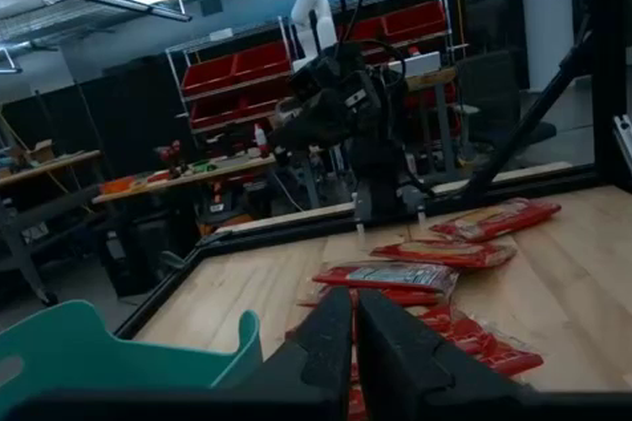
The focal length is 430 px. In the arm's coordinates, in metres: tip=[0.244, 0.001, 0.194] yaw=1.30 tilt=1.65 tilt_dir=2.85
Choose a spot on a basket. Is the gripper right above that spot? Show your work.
Basket: at (73, 356)
Where the gripper would land: below the image
Gap right in the image ≈ -0.262 m
Gap up in the image ≈ 0.241 m
Image right, in the arm's axes = (cos(yaw), sin(yaw)) = (cos(1.30), sin(1.30)) = (0.267, 0.964)
Image up, in the arm's axes = (-sin(yaw), cos(yaw)) = (-0.964, 0.267)
Move = gap right * image right + gap up * image up = -0.262 * (0.267, 0.964) + 0.241 * (-0.964, 0.267) = (-0.302, -0.188) m
Target = tip + move = (0.244, 0.001) + (-0.302, -0.188) = (-0.058, -0.187) m
Distance to move = sqrt((-0.302)^2 + (-0.188)^2) = 0.356 m
Lined up (within 0.02 m)? 0.356 >= 0.02, so no
